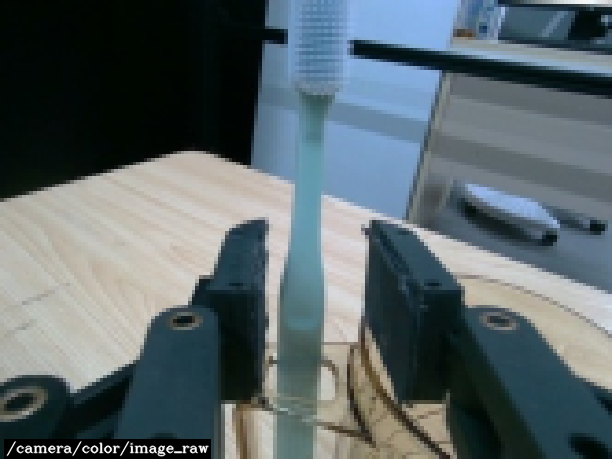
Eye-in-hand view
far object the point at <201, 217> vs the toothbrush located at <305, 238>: the point at <201, 217>
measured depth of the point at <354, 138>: 1498 mm
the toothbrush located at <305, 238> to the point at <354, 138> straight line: 1459 mm
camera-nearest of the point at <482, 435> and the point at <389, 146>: the point at <482, 435>
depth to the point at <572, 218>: 2077 mm
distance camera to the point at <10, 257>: 276 mm
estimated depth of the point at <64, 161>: 1277 mm
